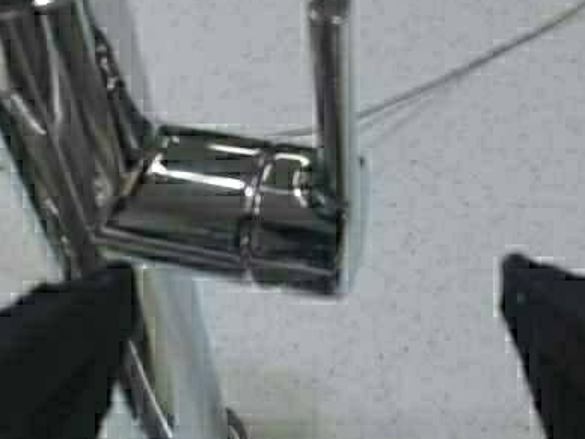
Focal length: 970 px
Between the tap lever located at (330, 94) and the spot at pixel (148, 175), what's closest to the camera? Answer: the tap lever located at (330, 94)
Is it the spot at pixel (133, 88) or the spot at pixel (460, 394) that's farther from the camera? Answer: the spot at pixel (460, 394)
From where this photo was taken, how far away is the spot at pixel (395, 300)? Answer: 465 mm
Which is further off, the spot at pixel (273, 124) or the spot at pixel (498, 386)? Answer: the spot at pixel (273, 124)
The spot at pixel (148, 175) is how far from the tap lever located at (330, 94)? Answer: 70 mm
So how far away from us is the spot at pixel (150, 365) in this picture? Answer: 323 mm
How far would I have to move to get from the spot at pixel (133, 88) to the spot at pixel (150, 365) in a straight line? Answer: 113 mm
